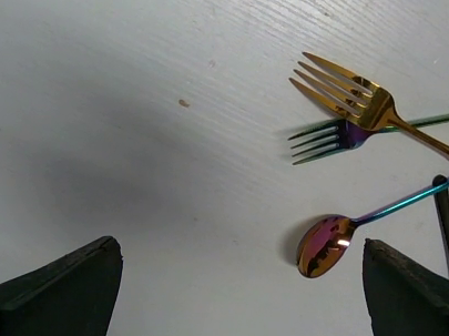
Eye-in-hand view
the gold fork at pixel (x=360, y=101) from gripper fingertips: 6.4 inches
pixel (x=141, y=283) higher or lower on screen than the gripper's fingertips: lower
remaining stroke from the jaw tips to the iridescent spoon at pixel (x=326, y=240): 3.5 inches
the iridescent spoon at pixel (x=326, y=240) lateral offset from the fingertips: right 2.1 inches
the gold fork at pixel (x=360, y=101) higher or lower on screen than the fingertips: higher
